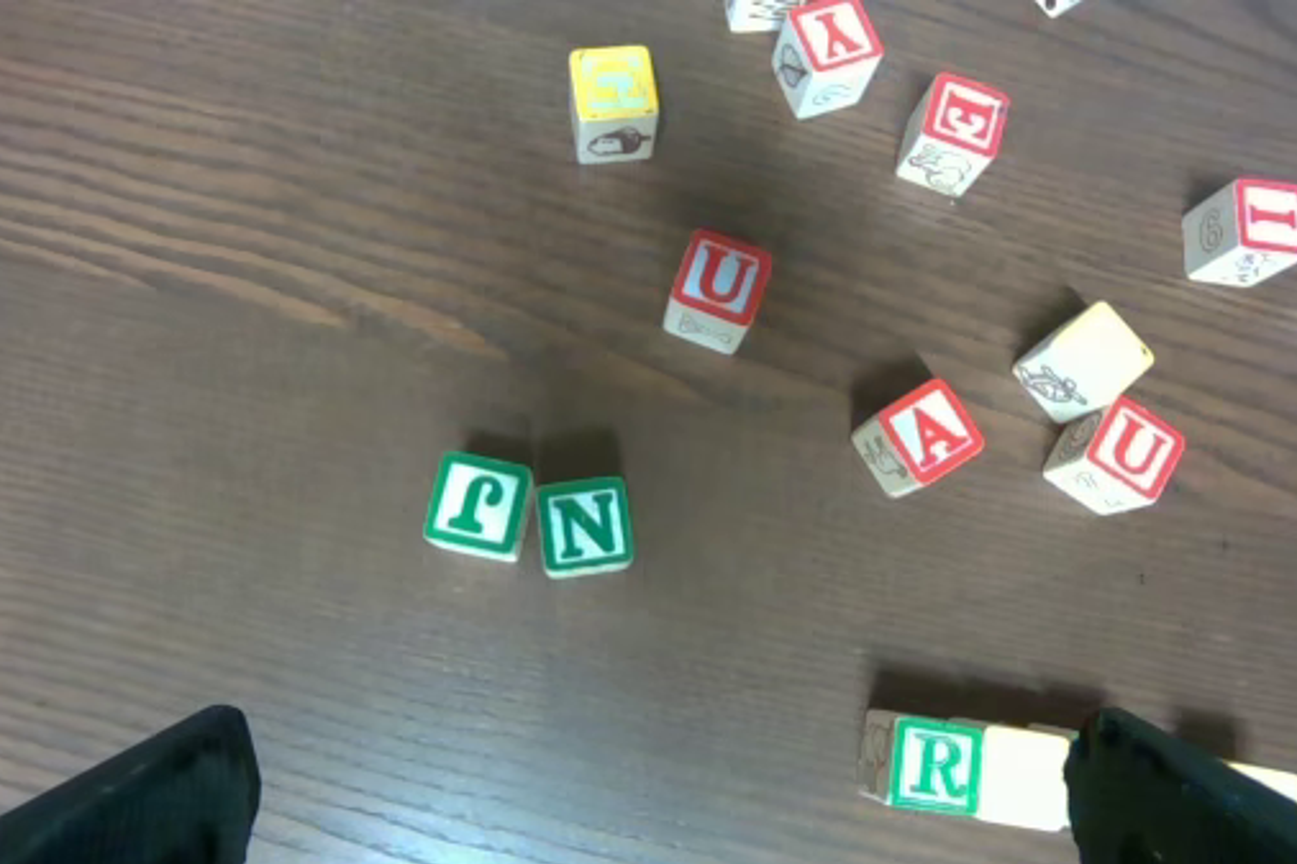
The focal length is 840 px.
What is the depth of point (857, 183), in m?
0.342
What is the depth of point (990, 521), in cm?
31.8
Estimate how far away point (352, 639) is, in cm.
28.9
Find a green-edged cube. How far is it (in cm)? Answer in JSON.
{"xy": [918, 755], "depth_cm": 26.9}
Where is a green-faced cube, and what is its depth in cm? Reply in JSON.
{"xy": [480, 490], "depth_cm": 27.3}
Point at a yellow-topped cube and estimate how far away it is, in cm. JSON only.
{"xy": [611, 88], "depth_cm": 30.6}
